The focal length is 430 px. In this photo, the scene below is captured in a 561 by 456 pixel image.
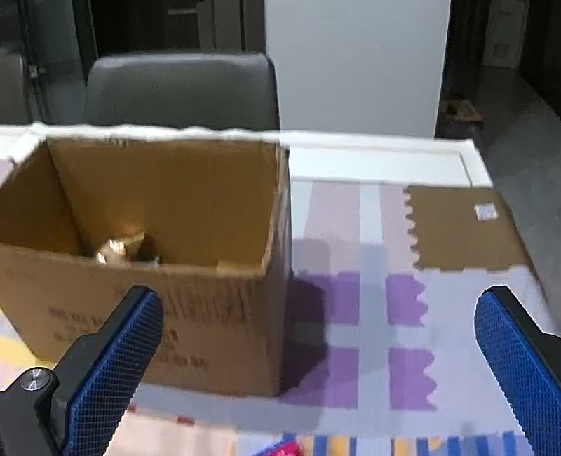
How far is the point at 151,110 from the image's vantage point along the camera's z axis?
2.380ft

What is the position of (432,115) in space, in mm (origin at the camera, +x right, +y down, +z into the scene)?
(521, -380, 1386)

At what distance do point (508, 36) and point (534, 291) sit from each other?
324.3 centimetres

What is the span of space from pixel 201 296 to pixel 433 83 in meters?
1.31

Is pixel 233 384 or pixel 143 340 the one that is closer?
pixel 143 340

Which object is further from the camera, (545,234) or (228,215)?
(545,234)

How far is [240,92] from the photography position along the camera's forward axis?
69.3 centimetres

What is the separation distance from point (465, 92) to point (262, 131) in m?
2.39

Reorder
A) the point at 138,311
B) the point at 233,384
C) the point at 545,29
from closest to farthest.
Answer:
the point at 138,311, the point at 233,384, the point at 545,29

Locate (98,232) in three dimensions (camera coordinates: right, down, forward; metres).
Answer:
(-0.190, 0.009, 0.426)

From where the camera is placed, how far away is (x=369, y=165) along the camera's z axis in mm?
596

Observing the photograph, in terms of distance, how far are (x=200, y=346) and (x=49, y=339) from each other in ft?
0.47

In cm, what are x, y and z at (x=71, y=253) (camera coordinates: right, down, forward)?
(-21.9, 3.3, 41.9)

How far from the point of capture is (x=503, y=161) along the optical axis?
1.93 metres

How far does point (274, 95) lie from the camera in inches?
27.21

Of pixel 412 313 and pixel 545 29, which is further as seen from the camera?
pixel 545 29

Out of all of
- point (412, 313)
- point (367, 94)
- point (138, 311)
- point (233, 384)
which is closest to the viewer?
point (138, 311)

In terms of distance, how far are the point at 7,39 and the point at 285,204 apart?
6.403 feet

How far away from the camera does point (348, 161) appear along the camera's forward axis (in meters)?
0.61

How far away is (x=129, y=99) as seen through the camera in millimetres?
726

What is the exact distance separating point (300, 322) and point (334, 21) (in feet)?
3.69

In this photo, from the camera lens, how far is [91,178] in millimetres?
381

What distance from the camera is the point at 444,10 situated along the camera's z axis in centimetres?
114.8
